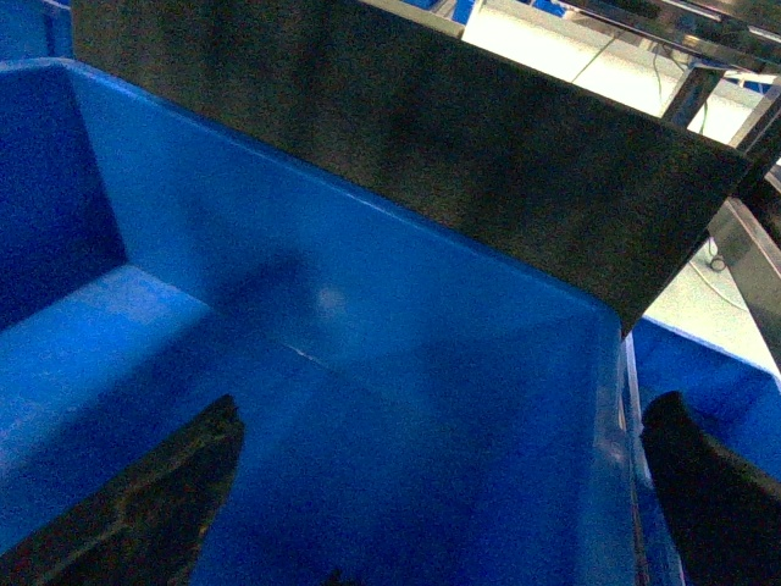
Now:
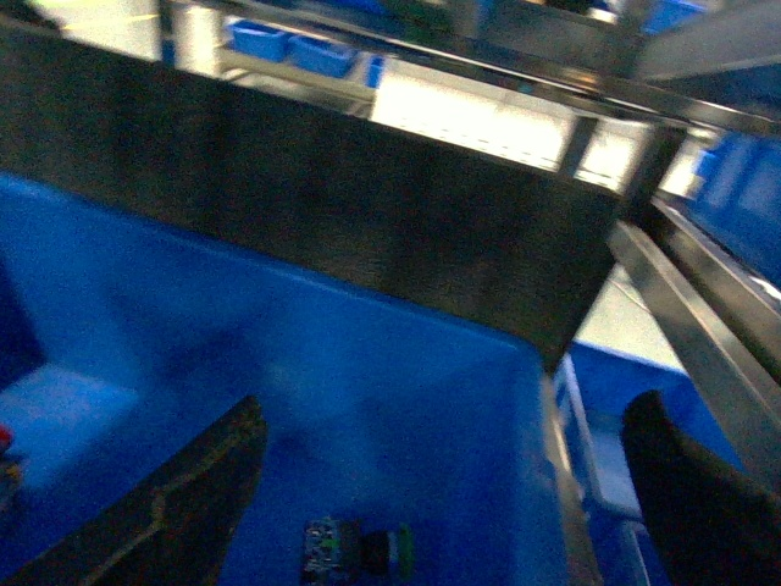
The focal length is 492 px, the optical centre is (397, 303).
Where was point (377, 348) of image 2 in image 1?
[449, 290]
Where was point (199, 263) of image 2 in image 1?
[280, 180]
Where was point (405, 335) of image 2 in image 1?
[480, 280]
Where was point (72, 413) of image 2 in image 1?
[146, 313]
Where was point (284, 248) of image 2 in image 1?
[367, 175]
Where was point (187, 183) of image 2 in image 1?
[276, 96]
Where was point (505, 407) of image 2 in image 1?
[578, 368]
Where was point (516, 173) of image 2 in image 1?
[633, 118]
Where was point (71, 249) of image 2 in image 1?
[157, 153]
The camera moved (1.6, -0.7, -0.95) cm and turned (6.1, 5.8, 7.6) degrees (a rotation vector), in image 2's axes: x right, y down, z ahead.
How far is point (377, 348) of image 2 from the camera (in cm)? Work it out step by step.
Same point in image 1: (449, 290)
Lens distortion: small
With the camera's turn undone = (449, 290) rotated by (-6.1, -5.8, -7.6) degrees = (400, 339)
Parallax in x = 400 - 377 = 23 px
Pixels from centre = 400 - 397 = 3 px
Depth = (focal length × move right - pixels from centre × move ahead) / parallax = (492 × 1.6 - 3 × (-0.95)) / 23 = (787.2 - (-2.85)) / 23 = 790.05 / 23 = 34.4 cm
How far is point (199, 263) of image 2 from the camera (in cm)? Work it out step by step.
Same point in image 1: (280, 180)
Lens distortion: small
With the camera's turn undone = (280, 180) rotated by (-6.1, -5.8, -7.6) degrees = (217, 251)
Parallax in x = 217 - 199 = 18 px
Pixels from centre = 217 - 397 = -180 px
Depth = (focal length × move right - pixels from centre × move ahead) / parallax = (492 × 1.6 - (-180) × (-0.95)) / 18 = (787.2 - 171) / 18 = 616.2 / 18 = 34.2 cm
